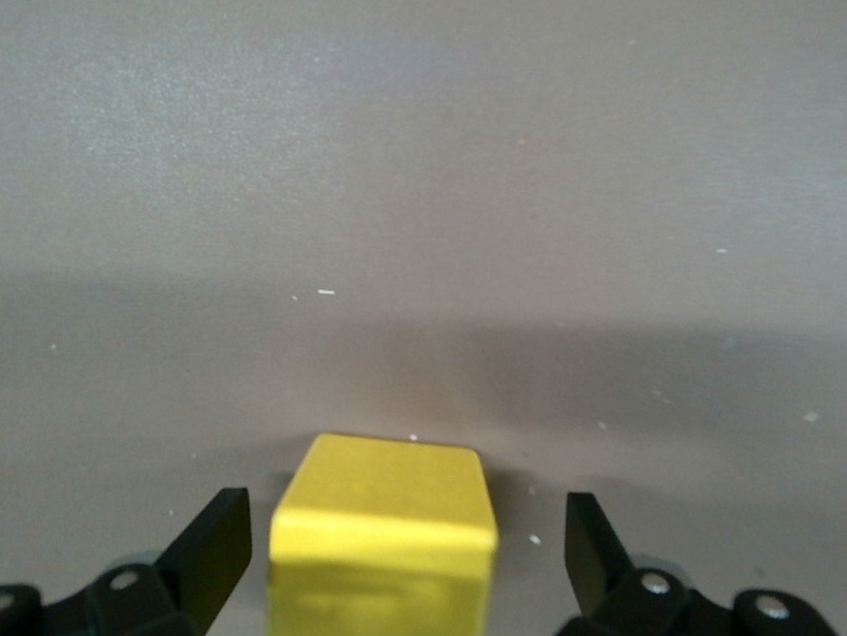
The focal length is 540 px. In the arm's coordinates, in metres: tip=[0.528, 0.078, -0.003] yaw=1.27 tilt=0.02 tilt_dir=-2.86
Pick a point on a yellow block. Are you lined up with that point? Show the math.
Yellow block: at (385, 530)
Where the gripper would land: (413, 505)
Error right in the image ≈ -0.003 m
Error up in the image ≈ 0.015 m (as if seen from straight overhead; perspective puts the point's pixel below the landing spot)
Image right, in the arm's axes = (cos(yaw), sin(yaw)) = (cos(1.27), sin(1.27)) = (0.296, 0.955)
Image up, in the arm's axes = (-sin(yaw), cos(yaw)) = (-0.955, 0.296)
Move = error right * image right + error up * image up = -0.003 * (0.296, 0.955) + 0.015 * (-0.955, 0.296) = (-0.015, 0.002) m
Target = tip + move = (0.528, 0.078) + (-0.015, 0.002) = (0.513, 0.080) m
Length of the move = sqrt((-0.015)^2 + 0.002^2) = 0.015 m
Lined up (within 0.02 m)? 0.015 < 0.02, so yes
